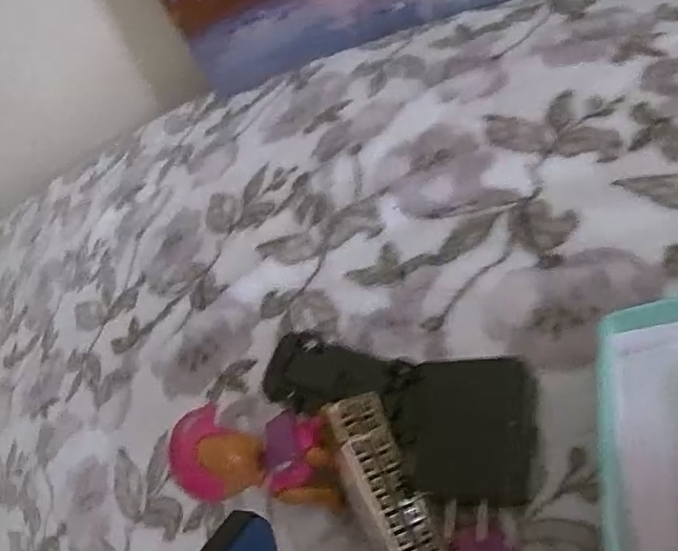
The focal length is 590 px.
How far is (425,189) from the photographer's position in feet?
0.999

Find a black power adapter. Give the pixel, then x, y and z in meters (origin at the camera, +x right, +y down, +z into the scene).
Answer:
[481,436], at (0.048, 0.055, 0.191)

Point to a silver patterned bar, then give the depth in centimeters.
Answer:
(390, 507), 19.6 centimeters

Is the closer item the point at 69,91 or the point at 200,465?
the point at 200,465

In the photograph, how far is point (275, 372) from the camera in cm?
24.8

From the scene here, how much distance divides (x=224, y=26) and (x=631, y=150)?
0.344 m

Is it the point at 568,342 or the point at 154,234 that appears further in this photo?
the point at 154,234

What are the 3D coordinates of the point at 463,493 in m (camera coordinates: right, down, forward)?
(0.040, 0.073, 0.185)

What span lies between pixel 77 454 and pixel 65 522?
47mm

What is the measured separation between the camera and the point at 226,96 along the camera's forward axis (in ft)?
1.655

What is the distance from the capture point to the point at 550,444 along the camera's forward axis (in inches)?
7.90

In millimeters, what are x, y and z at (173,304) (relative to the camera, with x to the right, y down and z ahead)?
(-111, 17, 379)

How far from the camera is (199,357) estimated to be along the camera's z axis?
333mm

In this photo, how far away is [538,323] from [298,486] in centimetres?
12.0

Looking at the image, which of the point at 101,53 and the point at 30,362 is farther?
the point at 101,53

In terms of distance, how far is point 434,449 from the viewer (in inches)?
7.67

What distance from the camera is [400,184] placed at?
1.043ft

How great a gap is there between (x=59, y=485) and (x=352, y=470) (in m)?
0.269

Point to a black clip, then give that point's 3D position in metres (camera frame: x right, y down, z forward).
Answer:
(323, 374), at (-0.007, 0.040, 0.241)

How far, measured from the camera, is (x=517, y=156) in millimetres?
284
